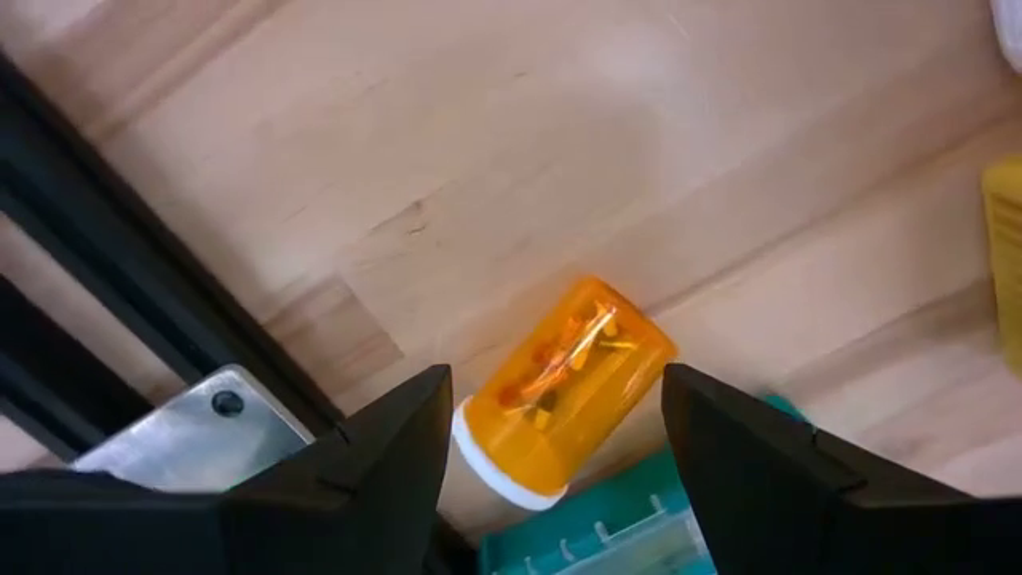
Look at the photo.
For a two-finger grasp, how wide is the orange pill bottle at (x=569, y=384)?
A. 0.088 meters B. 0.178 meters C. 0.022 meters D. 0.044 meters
D
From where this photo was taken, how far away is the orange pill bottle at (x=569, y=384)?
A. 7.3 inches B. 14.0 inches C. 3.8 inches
A
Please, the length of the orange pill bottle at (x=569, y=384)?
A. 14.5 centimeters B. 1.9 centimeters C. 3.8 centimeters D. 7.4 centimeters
D
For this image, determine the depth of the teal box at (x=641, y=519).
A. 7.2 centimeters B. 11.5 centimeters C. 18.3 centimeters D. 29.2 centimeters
C
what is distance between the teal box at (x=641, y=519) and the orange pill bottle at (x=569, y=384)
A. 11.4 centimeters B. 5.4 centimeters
B
